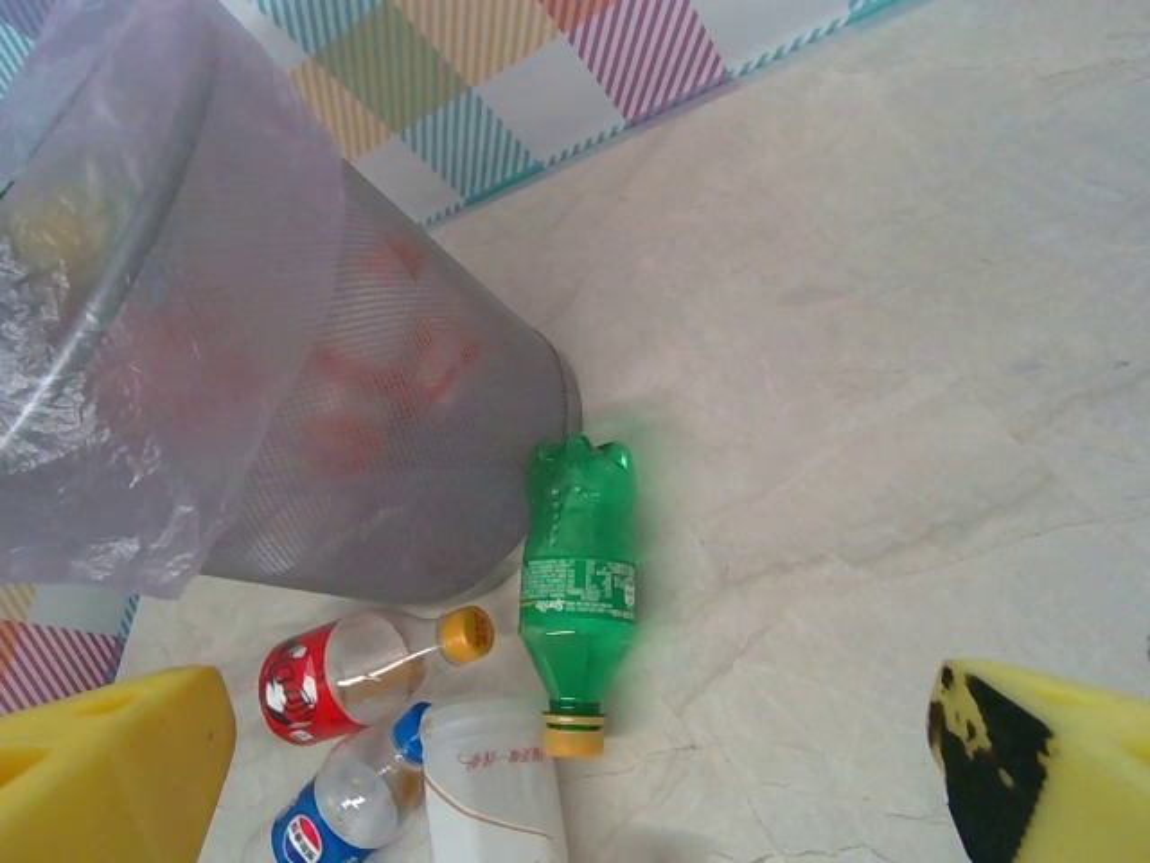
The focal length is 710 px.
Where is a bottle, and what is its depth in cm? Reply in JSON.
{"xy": [577, 601], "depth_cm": 34.5}
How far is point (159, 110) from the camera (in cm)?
23.4
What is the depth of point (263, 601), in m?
0.592
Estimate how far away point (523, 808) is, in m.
0.329
